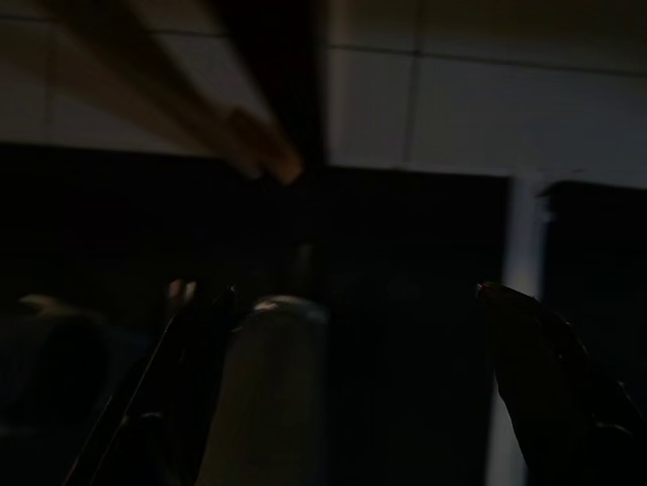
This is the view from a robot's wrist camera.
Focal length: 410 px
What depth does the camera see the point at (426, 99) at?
around 631mm
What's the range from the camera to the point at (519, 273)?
around 600mm
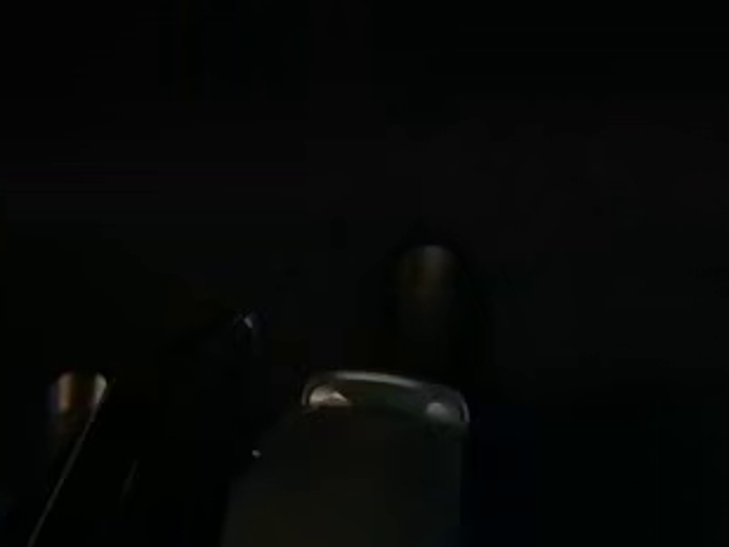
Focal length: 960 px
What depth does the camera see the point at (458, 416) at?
around 325mm
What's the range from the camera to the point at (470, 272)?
around 627mm
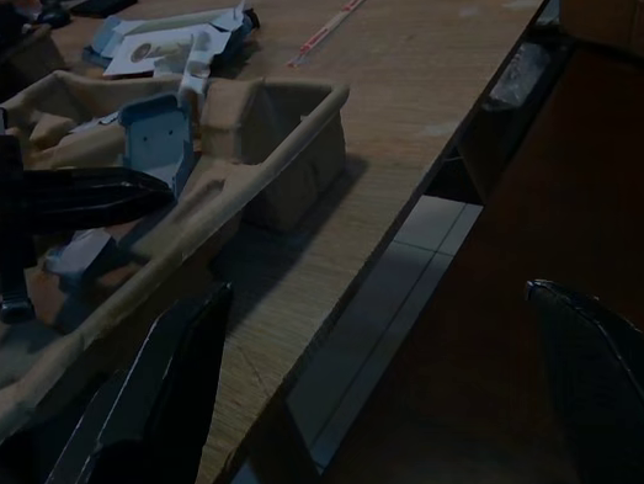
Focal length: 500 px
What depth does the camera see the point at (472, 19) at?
around 410mm
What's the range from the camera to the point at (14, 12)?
around 597mm
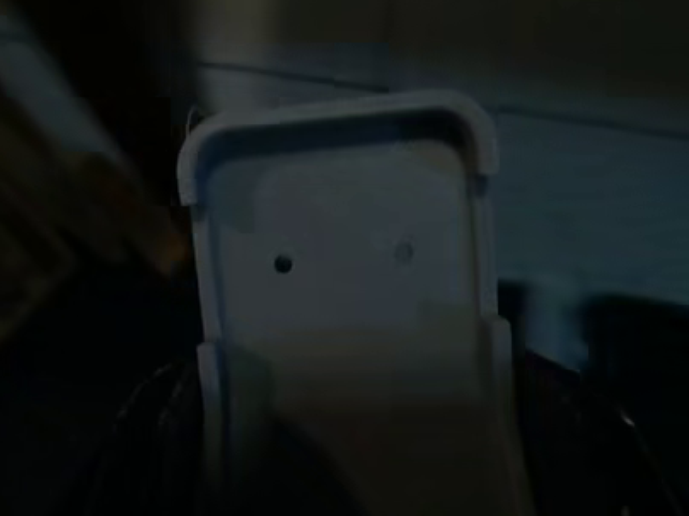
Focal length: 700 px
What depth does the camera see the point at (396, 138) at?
around 106mm
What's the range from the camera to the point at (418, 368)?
around 101mm
